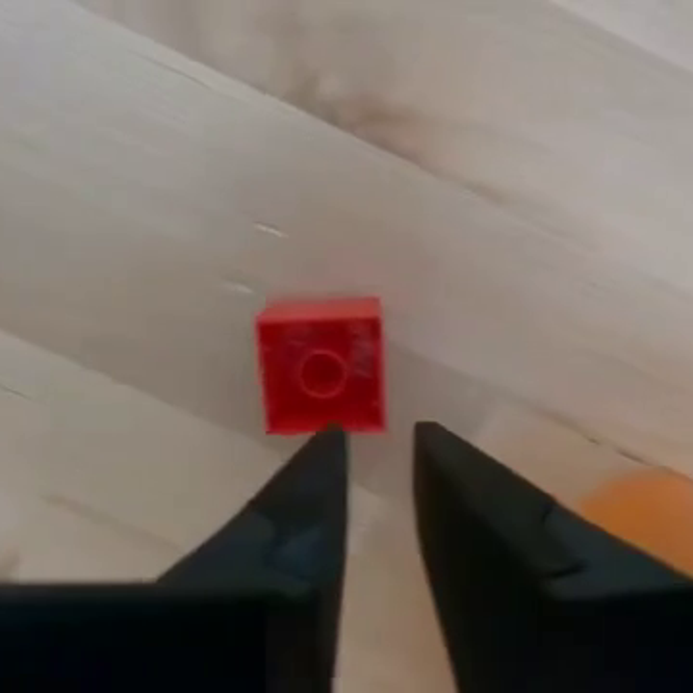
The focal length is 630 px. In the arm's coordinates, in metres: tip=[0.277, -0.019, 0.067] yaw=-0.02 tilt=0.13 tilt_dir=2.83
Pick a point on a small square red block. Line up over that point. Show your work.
Small square red block: at (320, 335)
Spot straight below the gripper: (399, 330)
Error right in the picture ≈ -0.020 m
Error up in the picture ≈ 0.006 m
Picture right, in the arm's axes = (cos(yaw), sin(yaw)) = (cos(-0.02), sin(-0.02)) = (1.000, -0.020)
Picture up, in the arm's axes = (-sin(yaw), cos(yaw)) = (0.020, 1.000)
Move = error right × picture right + error up × picture up = -0.020 × (1.000, -0.020) + 0.006 × (0.020, 1.000) = (-0.020, 0.006) m
Target = tip + move = (0.277, -0.019) + (-0.020, 0.006) = (0.257, -0.013) m
Distance to move = √((-0.020)² + 0.006²) = 0.021 m
Lined up to begin with (within 0.02 m)? 0.021 ≥ 0.02, so no
